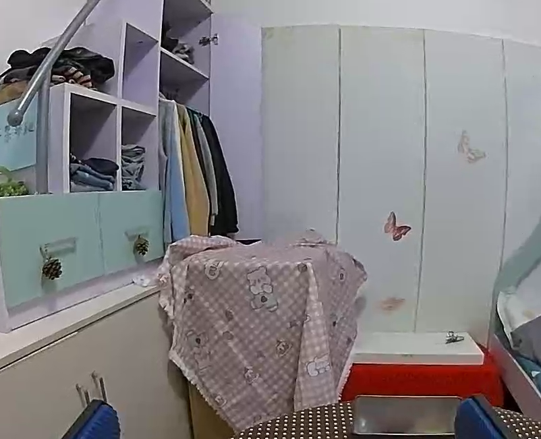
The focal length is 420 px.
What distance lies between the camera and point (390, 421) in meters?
0.472

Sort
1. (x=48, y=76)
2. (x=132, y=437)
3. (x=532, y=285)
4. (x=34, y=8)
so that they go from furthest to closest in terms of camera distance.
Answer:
(x=532, y=285) → (x=34, y=8) → (x=132, y=437) → (x=48, y=76)

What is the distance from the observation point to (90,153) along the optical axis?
1.225 meters

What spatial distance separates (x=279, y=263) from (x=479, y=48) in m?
1.449

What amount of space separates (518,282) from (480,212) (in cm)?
37.7

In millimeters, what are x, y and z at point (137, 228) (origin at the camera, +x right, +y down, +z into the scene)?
(-422, 19, 1288)

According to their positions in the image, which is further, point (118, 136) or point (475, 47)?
point (475, 47)

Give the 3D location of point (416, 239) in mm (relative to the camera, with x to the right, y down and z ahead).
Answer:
(662, 77, 1820)

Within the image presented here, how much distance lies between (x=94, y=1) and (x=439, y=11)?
153.4 centimetres

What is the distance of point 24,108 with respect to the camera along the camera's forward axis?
33.43 inches

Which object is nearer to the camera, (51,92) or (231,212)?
(51,92)

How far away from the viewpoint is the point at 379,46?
5.938 feet

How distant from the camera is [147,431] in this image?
1075 mm

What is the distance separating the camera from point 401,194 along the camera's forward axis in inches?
71.96

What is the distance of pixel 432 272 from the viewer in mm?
1807

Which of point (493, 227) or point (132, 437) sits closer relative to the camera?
point (132, 437)

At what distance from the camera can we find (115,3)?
4.810 feet

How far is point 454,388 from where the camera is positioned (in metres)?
1.459

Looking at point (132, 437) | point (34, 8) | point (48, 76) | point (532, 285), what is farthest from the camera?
point (532, 285)

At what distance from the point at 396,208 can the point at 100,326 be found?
1.369 metres

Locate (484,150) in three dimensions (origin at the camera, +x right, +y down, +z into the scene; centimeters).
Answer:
(97.0, -34.6, 172.4)

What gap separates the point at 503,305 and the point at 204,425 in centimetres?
136.8

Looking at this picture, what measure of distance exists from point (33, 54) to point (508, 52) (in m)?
1.946
